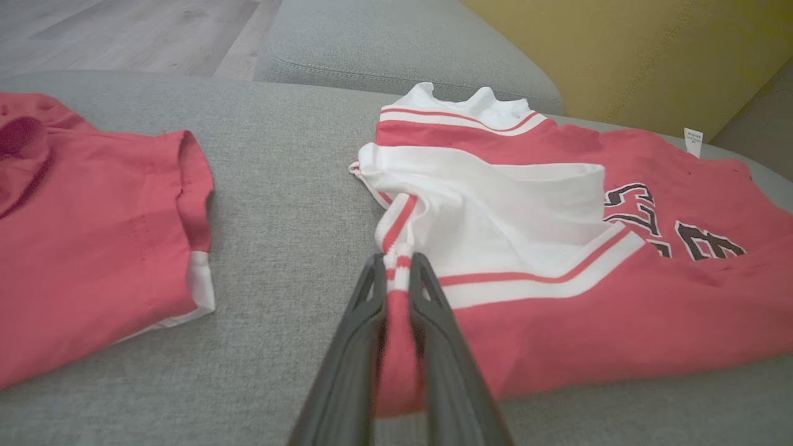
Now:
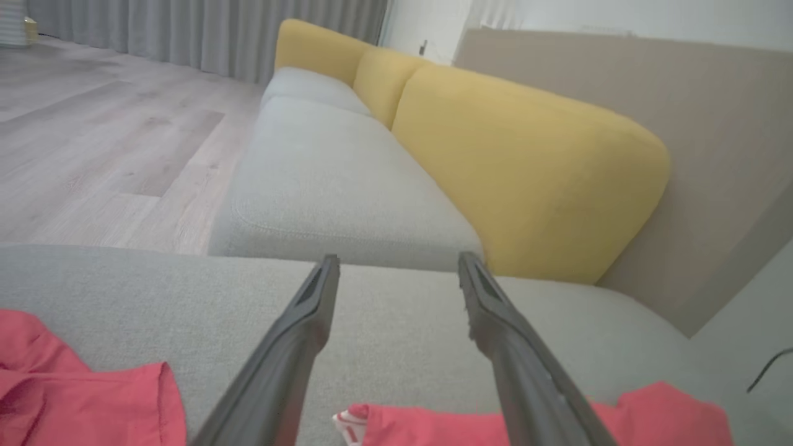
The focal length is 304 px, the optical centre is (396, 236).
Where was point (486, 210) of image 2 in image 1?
[568, 57]
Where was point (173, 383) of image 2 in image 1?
[199, 153]
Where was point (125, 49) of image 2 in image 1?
out of view
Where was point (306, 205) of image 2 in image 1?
[349, 42]
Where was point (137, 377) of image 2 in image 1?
[156, 140]
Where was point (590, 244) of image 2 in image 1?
[708, 89]
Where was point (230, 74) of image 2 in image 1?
out of view
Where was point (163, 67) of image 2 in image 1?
out of view
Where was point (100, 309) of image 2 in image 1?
[123, 100]
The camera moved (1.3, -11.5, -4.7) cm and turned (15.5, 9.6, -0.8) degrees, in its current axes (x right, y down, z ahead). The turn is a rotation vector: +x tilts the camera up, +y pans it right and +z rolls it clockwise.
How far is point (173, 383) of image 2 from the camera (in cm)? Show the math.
Match in image 1: (199, 153)
Lens distortion: too large to triangulate
Depth ≈ 21.8 cm
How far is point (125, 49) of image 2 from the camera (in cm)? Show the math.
Match in image 1: out of view, so can't triangulate
Depth ≈ 264.8 cm
